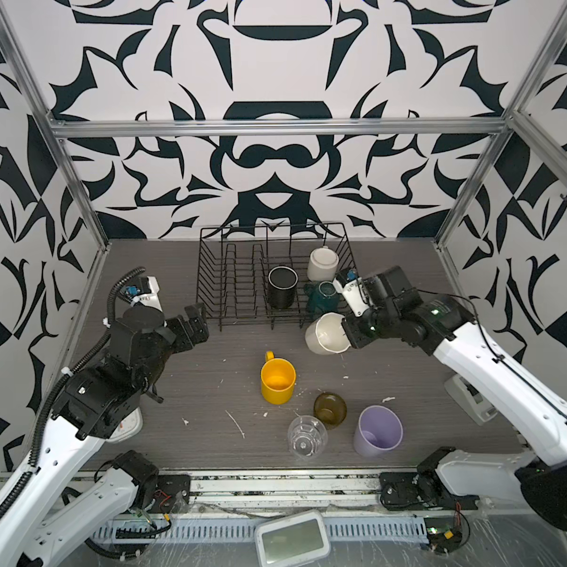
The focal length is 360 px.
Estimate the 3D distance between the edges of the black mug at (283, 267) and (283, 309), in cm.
12.1
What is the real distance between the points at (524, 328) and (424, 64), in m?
0.689
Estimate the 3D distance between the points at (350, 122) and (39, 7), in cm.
76.1
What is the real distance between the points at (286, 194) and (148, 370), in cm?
78.4
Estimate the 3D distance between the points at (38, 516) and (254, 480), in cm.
47.3
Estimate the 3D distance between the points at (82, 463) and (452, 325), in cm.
52.7
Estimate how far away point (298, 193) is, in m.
1.152
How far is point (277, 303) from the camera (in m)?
1.021
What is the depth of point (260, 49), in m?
0.827
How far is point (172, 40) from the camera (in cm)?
81.1
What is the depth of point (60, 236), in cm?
104.2
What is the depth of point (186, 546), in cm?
69.5
